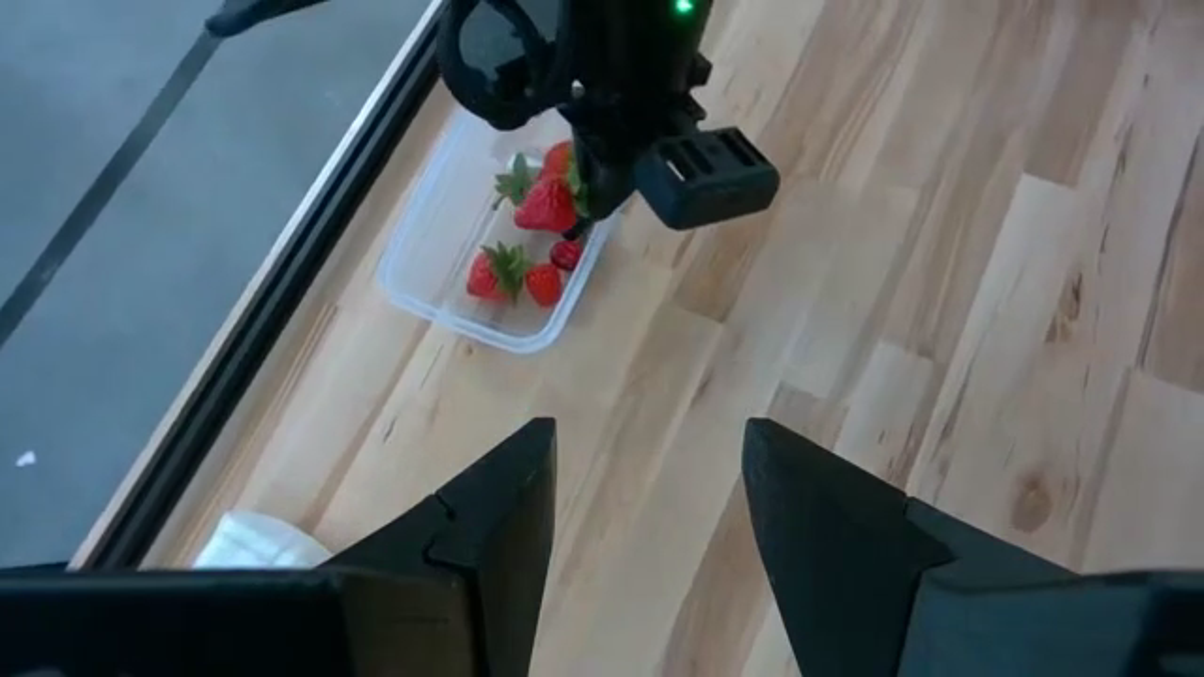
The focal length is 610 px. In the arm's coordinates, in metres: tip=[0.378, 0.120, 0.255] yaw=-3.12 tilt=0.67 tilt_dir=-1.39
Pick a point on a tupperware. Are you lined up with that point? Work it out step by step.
Tupperware: pixel (493, 283)
Going straight down, the gripper lands at: (680, 514)
Offset right in the picture ~ -0.118 m
Offset up in the picture ~ 0.149 m
Picture right, in the arm's axes = (cos(yaw), sin(yaw)) = (cos(-3.12), sin(-3.12)) = (-1.000, -0.022)
Picture up, in the arm's axes = (-sin(yaw), cos(yaw)) = (0.022, -1.000)
Move = offset right * picture right + offset up * picture up = -0.118 * (-1.000, -0.022) + 0.149 * (0.022, -1.000) = (0.121, -0.146) m
Target = tip + move = (0.378, 0.120) + (0.121, -0.146) = (0.499, -0.026) m
Length of the move = sqrt(0.121**2 + (-0.146)**2) = 0.190 m
Lined up (within 0.02 m)? 0.190 >= 0.02, so no
